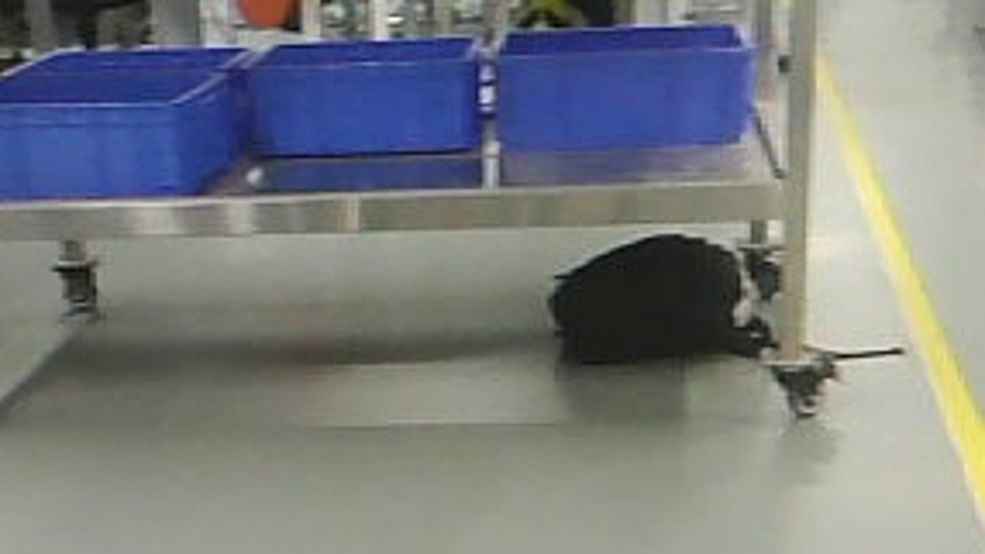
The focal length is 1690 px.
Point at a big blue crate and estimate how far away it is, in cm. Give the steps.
Pixel: (628, 84)
Opposite edges: (496, 92), (751, 83)
Size in the image = √((751 - 496)² + (92 - 83)²) = 255 px
True size ≈ 43.0 cm
Distance from the camera = focal length · true size / size in the image = 1690 · 43.0 / 255 = 285.0 cm
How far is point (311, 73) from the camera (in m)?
2.926
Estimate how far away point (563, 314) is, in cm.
295.6
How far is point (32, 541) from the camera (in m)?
2.396
